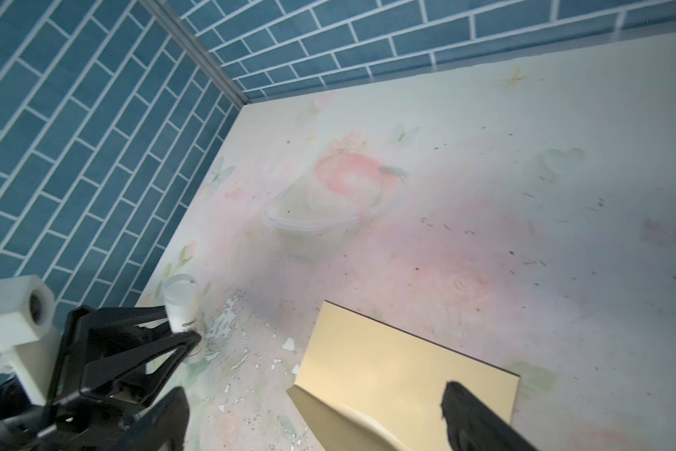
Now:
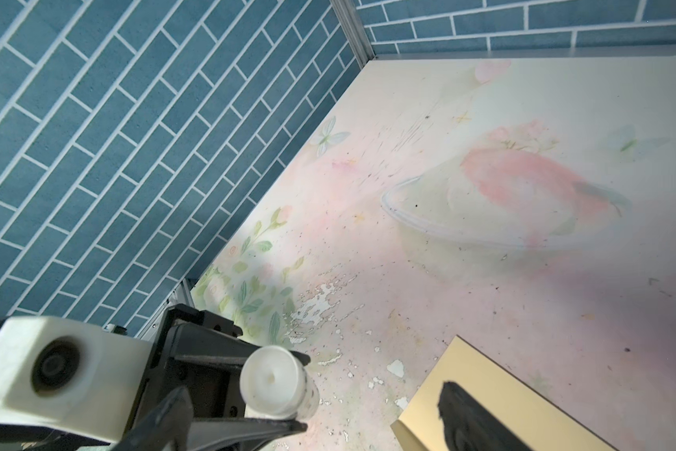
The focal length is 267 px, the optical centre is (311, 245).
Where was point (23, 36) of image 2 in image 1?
out of view
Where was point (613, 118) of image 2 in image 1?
[392, 120]
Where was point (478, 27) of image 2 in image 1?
[310, 70]
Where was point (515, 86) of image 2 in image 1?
[339, 108]
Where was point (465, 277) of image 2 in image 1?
[325, 254]
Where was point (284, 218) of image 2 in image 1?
[191, 253]
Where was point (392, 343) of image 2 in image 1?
[284, 325]
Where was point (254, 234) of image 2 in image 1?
[166, 276]
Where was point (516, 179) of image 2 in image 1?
[347, 173]
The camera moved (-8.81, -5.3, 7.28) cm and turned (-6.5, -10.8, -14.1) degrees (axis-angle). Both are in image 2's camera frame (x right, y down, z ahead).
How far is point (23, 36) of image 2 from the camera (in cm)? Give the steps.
Same point in image 1: out of view, so can't triangulate
Depth ~ 40.6 cm
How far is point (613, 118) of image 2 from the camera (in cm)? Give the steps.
Same point in image 1: (392, 120)
Lens distortion: small, but non-square pixels can throw off triangulation
Depth ~ 30.9 cm
